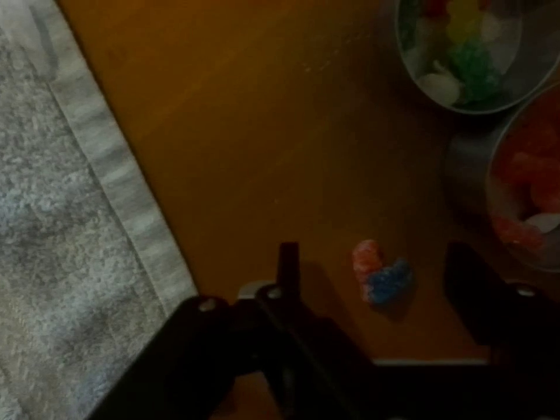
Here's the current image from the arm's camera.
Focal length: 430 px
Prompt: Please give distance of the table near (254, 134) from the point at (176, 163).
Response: around 3.2 cm

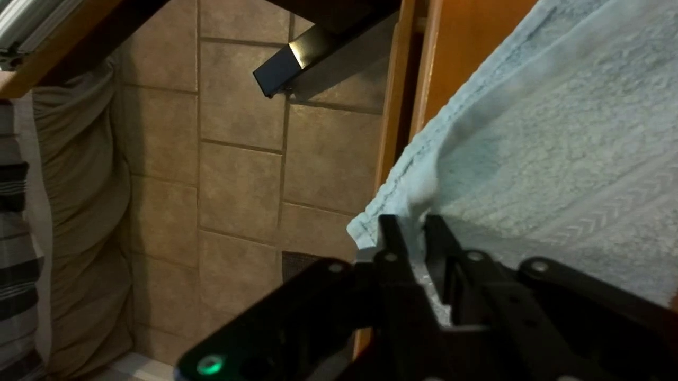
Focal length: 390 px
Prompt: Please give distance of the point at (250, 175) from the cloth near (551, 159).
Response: around 118.8 cm

